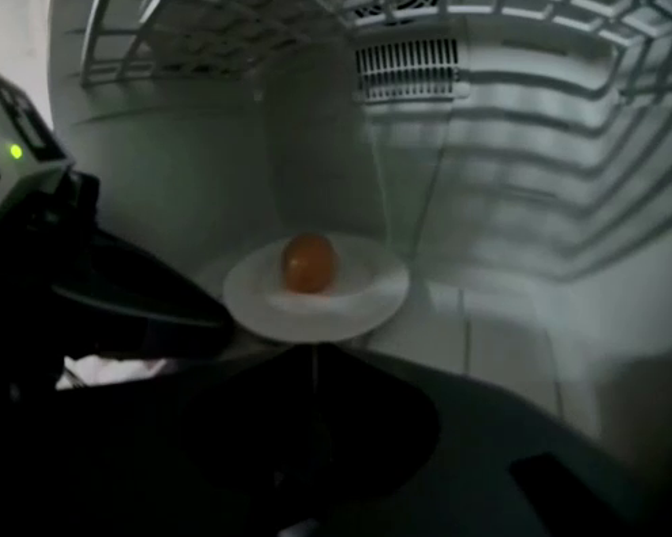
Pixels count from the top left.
### please estimate depth for the vent grille seen at <410, 68>
11.7 centimeters or so.

### Estimate the camera's range to the point at <388, 179>.
The depth is 18.1 centimeters.

### How much farther than the point at <477, 172> is the point at <217, 155> from the camera?
Looks like 2.4 centimeters.

### Estimate depth: the point at <281, 227>.
26.6 centimeters or so.

### Distance from camera to the point at <407, 155>: does it exceed 24 centimeters? Reply YES or NO.
NO

### Is the gap between the camera and the point at <262, 185> smaller than 10 centimeters? Reply YES or NO.
NO

